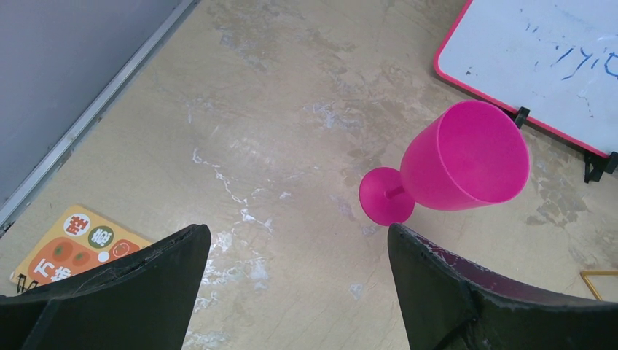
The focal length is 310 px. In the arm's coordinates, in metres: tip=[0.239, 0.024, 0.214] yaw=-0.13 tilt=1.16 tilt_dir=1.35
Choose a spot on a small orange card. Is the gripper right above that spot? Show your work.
Small orange card: at (84, 242)
Where the gripper would land: (264, 258)
Gap right in the picture ≈ -0.173 m
Gap up in the picture ≈ 0.011 m
Picture right, in the arm's axes = (cos(yaw), sin(yaw)) = (cos(-0.13), sin(-0.13)) = (0.992, -0.130)
Picture up, in the arm's axes = (-sin(yaw), cos(yaw)) = (0.130, 0.992)
Move = gap right × picture right + gap up × picture up = -0.173 × (0.992, -0.130) + 0.011 × (0.130, 0.992) = (-0.170, 0.033) m
New position = tip + move = (0.239, 0.024) + (-0.170, 0.033) = (0.069, 0.057) m
Distance to move = √((-0.170)² + 0.033²) = 0.173 m
Lined up (within 0.02 m)? 0.173 ≥ 0.02, so no
